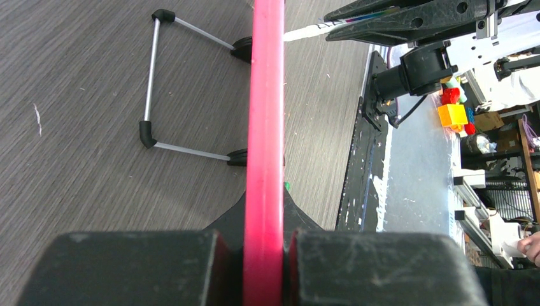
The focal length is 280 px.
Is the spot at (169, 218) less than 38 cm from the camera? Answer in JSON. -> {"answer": true}
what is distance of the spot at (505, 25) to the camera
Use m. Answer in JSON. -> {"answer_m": 0.44}
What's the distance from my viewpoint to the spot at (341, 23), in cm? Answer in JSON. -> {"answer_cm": 26}
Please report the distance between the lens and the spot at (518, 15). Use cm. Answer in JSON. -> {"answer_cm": 43}
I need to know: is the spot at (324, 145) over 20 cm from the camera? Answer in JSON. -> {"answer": true}
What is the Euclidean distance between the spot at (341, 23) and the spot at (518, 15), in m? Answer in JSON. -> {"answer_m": 0.38}
